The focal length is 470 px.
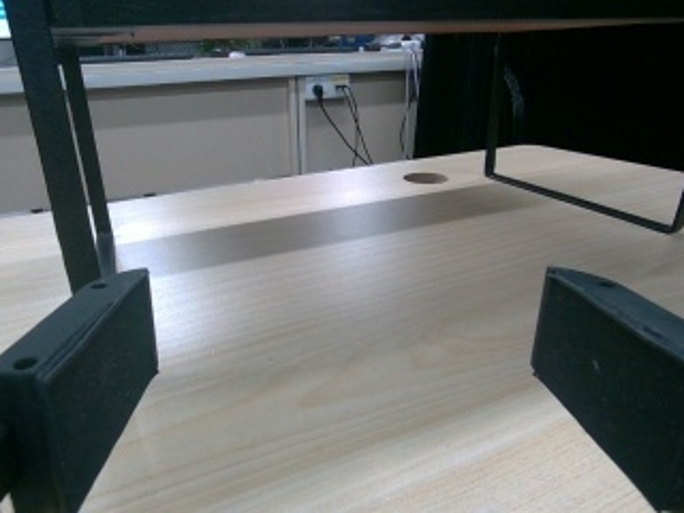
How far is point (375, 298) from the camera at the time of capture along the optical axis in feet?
0.794

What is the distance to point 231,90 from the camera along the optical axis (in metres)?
1.339

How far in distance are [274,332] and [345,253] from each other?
0.309 feet

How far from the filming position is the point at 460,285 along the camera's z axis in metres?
0.254

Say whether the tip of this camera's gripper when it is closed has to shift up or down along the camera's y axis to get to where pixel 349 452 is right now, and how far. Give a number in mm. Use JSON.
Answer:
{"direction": "down", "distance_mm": 55}

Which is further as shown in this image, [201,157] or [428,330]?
[201,157]

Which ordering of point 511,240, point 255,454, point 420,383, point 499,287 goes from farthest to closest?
point 511,240
point 499,287
point 420,383
point 255,454

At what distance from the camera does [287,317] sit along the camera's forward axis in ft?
0.734

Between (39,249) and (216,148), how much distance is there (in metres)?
1.132

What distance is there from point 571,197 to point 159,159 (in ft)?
3.947

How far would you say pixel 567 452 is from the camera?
5.95 inches

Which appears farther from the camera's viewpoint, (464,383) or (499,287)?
(499,287)

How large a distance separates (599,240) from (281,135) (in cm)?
125.9

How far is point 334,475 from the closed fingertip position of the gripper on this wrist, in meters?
0.064

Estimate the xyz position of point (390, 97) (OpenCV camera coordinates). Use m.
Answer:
(0.159, -0.539, 1.587)

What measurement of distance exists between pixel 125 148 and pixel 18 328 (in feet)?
3.915

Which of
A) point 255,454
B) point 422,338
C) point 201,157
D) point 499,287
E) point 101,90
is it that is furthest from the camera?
point 201,157

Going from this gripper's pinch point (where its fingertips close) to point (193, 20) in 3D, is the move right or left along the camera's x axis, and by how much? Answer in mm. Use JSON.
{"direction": "left", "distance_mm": 50}

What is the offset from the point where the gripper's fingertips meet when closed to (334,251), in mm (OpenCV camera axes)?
(-6, -11, 181)

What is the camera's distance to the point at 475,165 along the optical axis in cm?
49.7

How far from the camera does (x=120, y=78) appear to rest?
1185 mm

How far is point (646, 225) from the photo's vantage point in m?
0.334

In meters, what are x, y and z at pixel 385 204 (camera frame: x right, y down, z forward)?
(0.035, -0.042, 0.380)

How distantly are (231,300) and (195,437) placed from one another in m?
0.094

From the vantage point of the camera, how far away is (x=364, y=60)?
4.907 ft

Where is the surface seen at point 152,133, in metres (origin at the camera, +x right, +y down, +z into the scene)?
(-0.541, -0.351, 1.286)

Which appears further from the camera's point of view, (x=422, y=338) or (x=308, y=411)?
(x=422, y=338)
